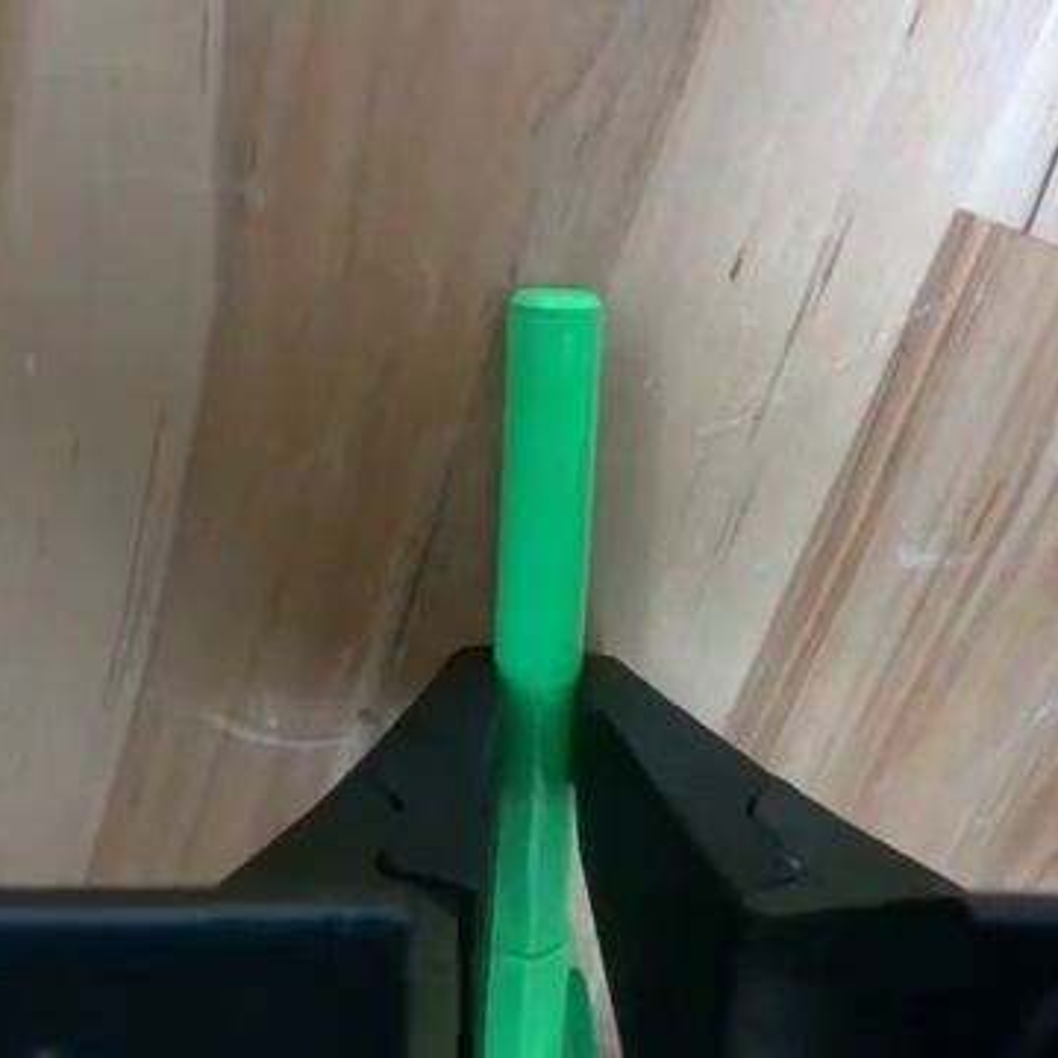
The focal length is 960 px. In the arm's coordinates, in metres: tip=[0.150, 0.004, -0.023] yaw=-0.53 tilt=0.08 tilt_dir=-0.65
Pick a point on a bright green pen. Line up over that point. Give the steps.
Bright green pen: pixel (542, 468)
Where the gripper would land: (550, 702)
Offset right in the image: about -0.003 m
Offset up in the image: about 0.028 m
Image right, in the arm's axes = (cos(yaw), sin(yaw)) = (cos(-0.53), sin(-0.53)) = (0.863, -0.506)
Image up, in the arm's axes = (-sin(yaw), cos(yaw)) = (0.506, 0.863)
Move = offset right * image right + offset up * image up = -0.003 * (0.863, -0.506) + 0.028 * (0.506, 0.863) = (0.012, 0.026) m
Goal = tip + move = (0.150, 0.004) + (0.012, 0.026) = (0.162, 0.030) m
Distance to move = sqrt(0.012^2 + 0.026^2) = 0.029 m
Lined up to begin with (within 0.02 m)? 0.029 >= 0.02, so no
